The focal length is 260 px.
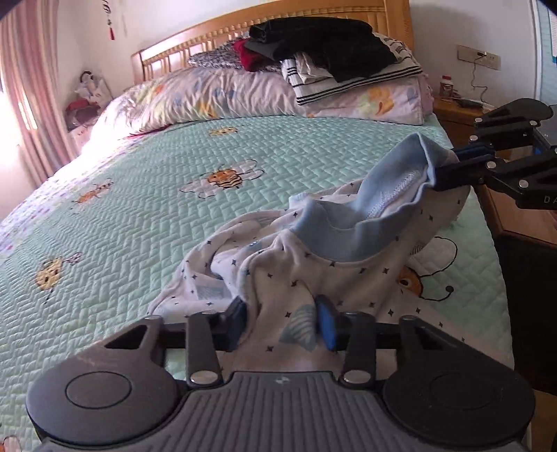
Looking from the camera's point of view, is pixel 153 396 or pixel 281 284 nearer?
pixel 153 396

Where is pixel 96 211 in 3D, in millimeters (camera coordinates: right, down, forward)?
(-390, -62, 445)

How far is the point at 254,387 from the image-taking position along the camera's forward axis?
0.190 feet

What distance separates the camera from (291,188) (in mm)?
363

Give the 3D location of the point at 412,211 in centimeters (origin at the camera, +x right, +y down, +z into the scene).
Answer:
(8.0, -1.8, 14.6)

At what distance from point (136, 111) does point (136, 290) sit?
1.093m

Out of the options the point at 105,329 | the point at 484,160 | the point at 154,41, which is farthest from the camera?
the point at 154,41

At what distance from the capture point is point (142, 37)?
1244 millimetres

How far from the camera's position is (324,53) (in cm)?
53.9

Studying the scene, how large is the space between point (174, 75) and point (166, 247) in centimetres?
103.0

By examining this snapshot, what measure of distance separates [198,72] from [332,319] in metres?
1.022

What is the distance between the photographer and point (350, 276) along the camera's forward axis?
15.8 centimetres

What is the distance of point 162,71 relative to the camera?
1297 millimetres

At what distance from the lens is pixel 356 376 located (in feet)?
0.206

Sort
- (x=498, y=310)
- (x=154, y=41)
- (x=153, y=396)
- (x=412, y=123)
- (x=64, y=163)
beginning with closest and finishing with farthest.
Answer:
1. (x=153, y=396)
2. (x=498, y=310)
3. (x=412, y=123)
4. (x=154, y=41)
5. (x=64, y=163)

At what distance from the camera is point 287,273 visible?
15.5 centimetres

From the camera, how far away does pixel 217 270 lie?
203 mm

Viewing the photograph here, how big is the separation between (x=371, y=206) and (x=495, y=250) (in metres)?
0.193

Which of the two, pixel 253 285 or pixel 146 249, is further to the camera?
pixel 146 249

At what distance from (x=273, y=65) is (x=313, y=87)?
0.159m

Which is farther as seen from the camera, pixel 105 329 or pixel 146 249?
pixel 146 249

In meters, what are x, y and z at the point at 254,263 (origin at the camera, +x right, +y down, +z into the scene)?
(-0.017, 0.014, 0.160)

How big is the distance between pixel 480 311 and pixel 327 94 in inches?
25.07
